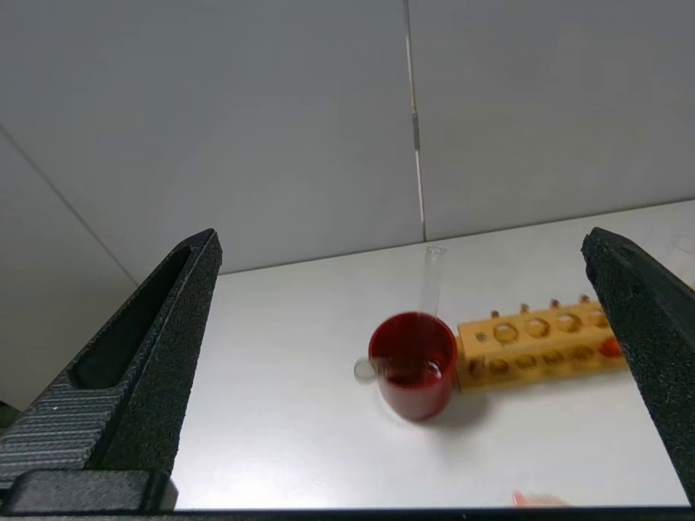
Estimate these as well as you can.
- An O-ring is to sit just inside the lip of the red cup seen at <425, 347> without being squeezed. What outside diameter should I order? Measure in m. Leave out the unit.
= 0.073
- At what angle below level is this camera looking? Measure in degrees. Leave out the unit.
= 49
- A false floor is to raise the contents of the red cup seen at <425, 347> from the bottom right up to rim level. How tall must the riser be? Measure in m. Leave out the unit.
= 0.079
